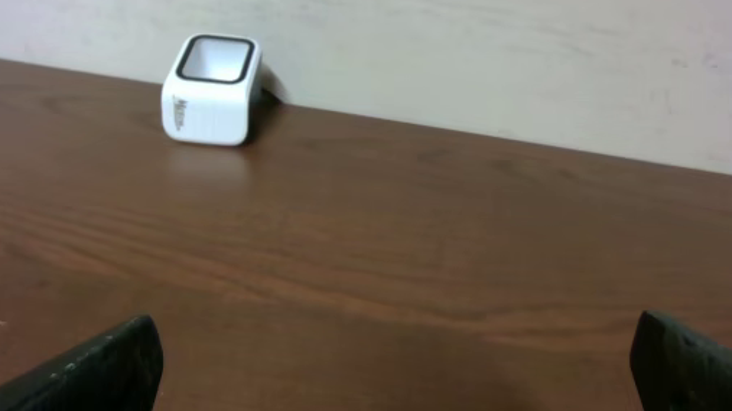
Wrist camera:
Prompt: The spot at (54, 52) vs the spot at (237, 322), which is nearer the lens?
Response: The spot at (237, 322) is closest.

Prompt: When you look at this picture and think about how far things are from the camera, which would you say is nearer, the spot at (259, 310) or the spot at (726, 196)?
Response: The spot at (259, 310) is closest.

Prompt: Estimate the camera's range to the spot at (123, 166).
Response: 45.3 centimeters.

Prompt: What's the range from the camera to the spot at (472, 123)?
Response: 59.7 centimeters from the camera.

Prompt: How far back from the lens is the spot at (715, 25)?
Response: The camera is 49.8 centimeters from the spot at (715, 25).

